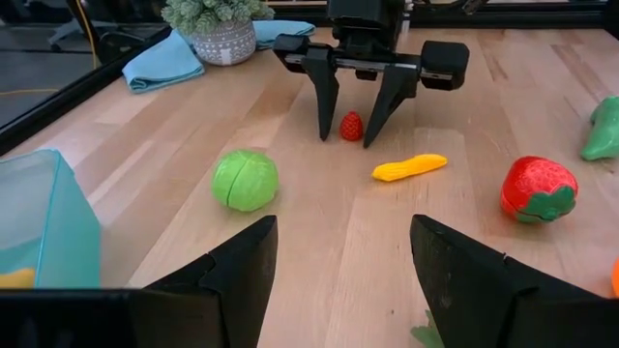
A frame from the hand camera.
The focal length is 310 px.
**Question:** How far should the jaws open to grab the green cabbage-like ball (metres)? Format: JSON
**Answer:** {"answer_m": 0.049}

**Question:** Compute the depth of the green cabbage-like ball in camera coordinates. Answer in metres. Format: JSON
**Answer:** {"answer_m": 0.230}

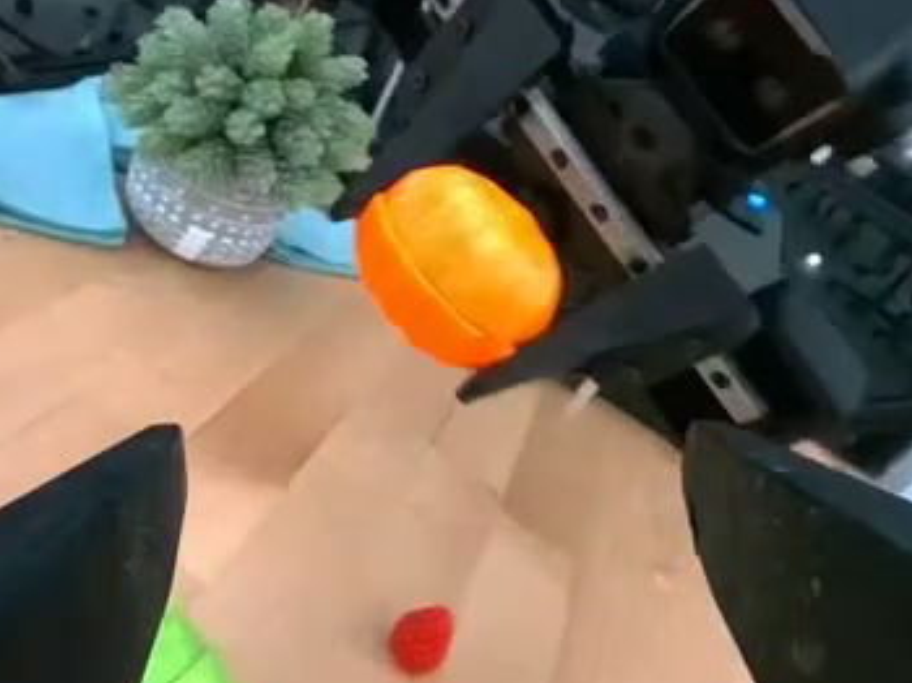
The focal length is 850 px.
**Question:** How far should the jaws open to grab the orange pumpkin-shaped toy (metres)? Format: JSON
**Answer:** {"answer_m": 0.044}

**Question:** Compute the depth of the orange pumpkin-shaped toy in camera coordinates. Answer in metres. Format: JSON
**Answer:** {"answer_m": 0.203}

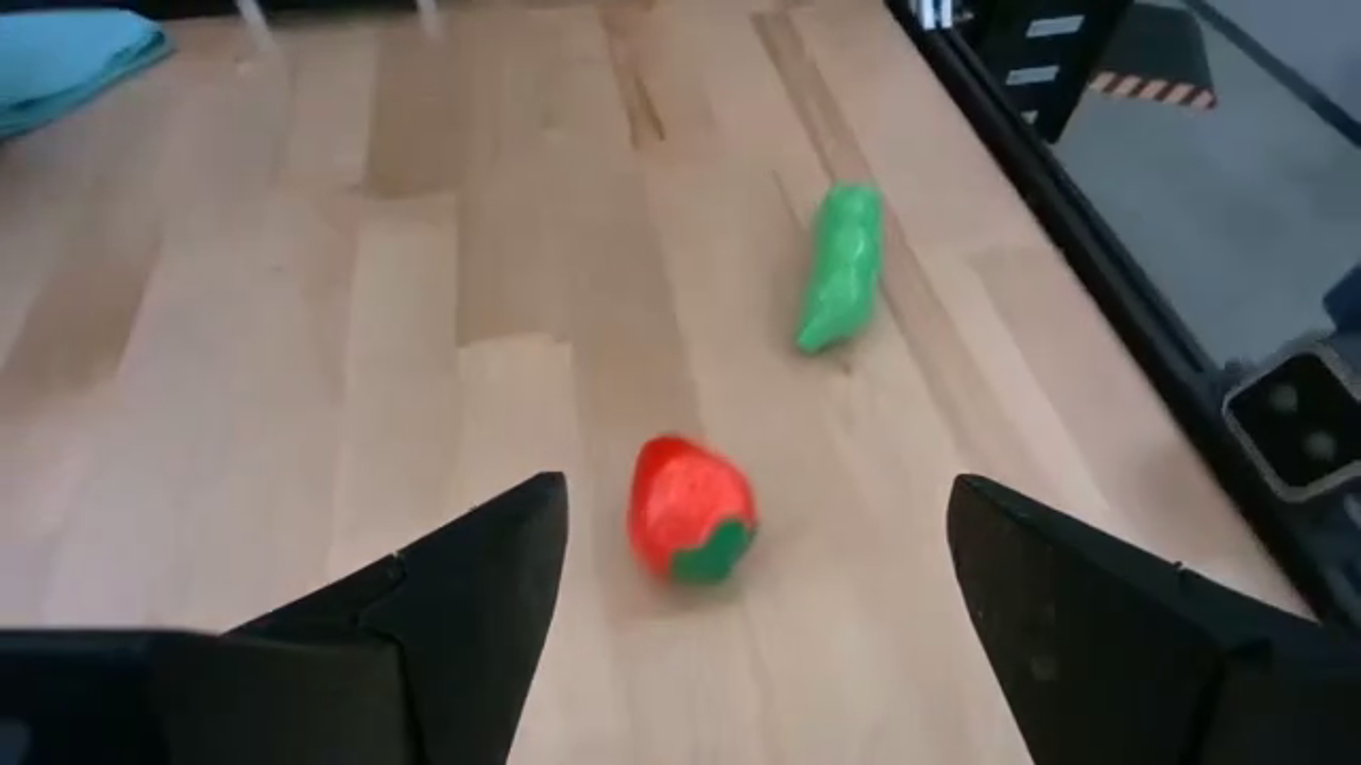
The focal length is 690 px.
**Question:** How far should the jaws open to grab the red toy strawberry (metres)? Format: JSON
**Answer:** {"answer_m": 0.039}

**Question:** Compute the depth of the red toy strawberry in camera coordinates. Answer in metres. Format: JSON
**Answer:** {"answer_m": 0.209}

